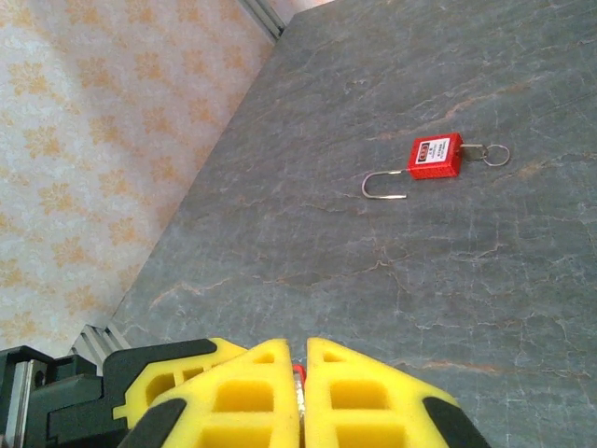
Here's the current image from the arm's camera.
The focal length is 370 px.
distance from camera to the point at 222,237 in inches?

About 21.1 in

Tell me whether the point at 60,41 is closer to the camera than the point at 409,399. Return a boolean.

False

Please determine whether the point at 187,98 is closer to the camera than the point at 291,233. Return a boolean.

False

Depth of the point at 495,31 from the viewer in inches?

About 15.9 in

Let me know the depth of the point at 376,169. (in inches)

About 16.3 in

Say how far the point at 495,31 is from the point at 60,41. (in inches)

About 24.6 in

